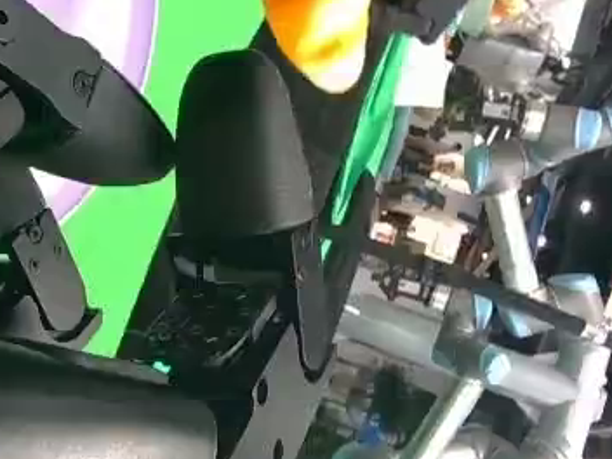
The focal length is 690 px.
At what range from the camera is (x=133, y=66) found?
386mm

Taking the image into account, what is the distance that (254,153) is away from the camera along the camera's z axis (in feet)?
0.37

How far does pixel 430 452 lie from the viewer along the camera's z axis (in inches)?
48.39

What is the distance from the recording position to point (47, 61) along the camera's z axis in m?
0.10

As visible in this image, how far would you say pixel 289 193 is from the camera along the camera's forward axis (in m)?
0.11
